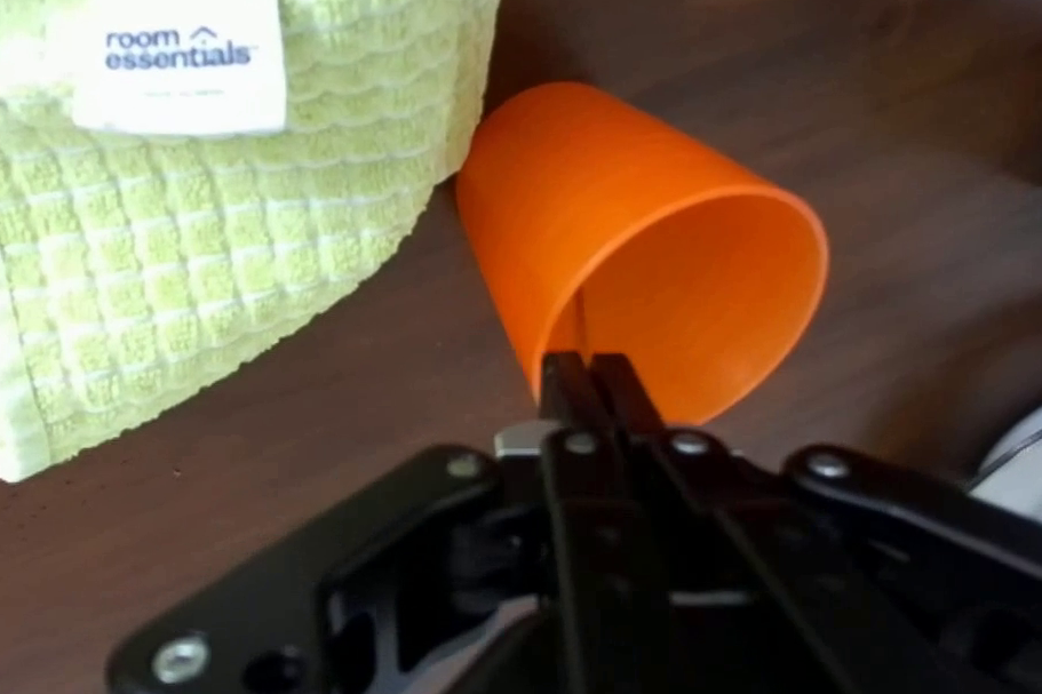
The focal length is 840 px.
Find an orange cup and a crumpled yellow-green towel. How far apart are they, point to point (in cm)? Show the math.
Orange cup: pixel (569, 194), depth ≈ 18.6 cm
Crumpled yellow-green towel: pixel (214, 228), depth ≈ 17.8 cm
Gap across the image ≈ 7.7 cm
Depth gap = 18.6 - 17.8 = 0.8 cm
Total distance = √(gap across the image² + depth gap²) = √(7.7² + 0.8²) = 7.7 cm
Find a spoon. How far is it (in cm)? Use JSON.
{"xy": [579, 322], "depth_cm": 23.2}
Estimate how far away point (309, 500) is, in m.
0.31
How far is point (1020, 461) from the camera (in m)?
0.43
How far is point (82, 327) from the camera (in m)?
0.17
